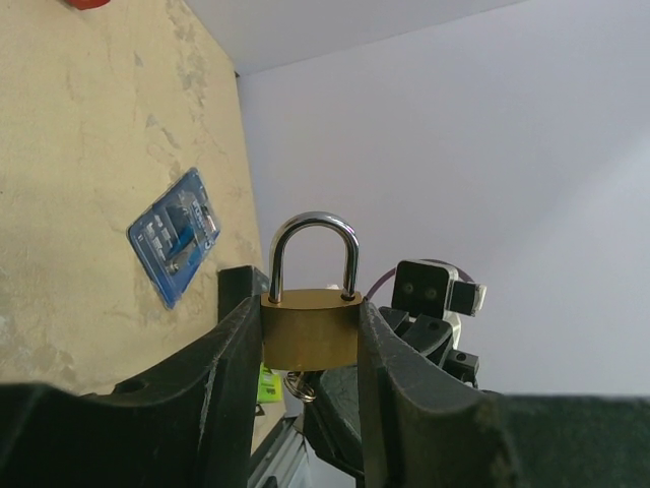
[request] Could you estimate how far the point at 209,449 is from the camera? [centimetres]
[reply] 7.9 cm
[request] What's the camera's distance to the point at 584,112? [centimetres]
[reply] 73.8 cm
[request] How far does the point at 54,246 lie from the point of view of this shot? [centimetres]
[reply] 29.9 cm
[request] When you look at this photo, can you tell me which of the two, the point at 131,290 or the point at 29,388, is positioned farther away from the camera that took it?
[reply] The point at 131,290
[request] depth from camera for the point at 144,339
[centimetres]
[reply] 38.3 cm
